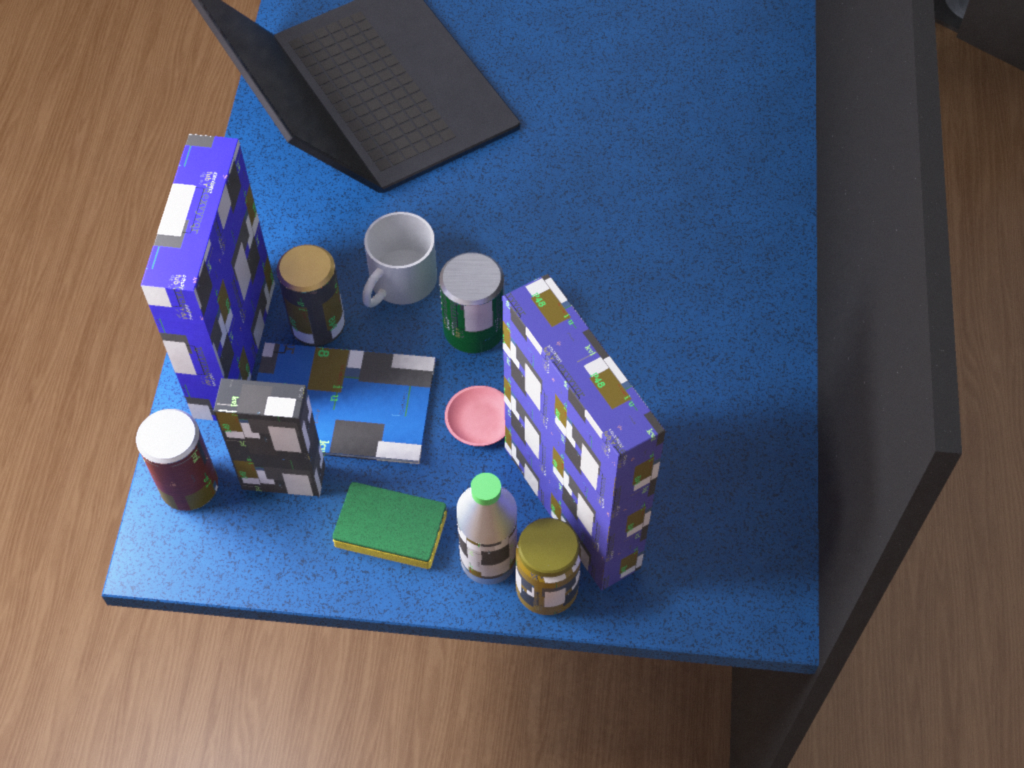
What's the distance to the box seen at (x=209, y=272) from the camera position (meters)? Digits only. 1.49
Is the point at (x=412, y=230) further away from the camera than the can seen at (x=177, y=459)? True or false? True
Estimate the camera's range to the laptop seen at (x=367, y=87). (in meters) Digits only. 1.92
